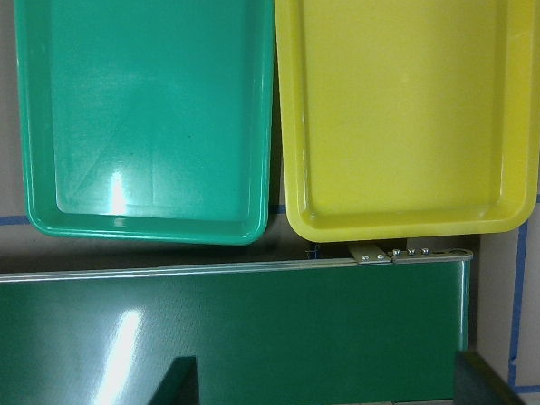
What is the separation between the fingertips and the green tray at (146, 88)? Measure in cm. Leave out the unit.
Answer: 37.3
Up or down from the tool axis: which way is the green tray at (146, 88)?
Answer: up
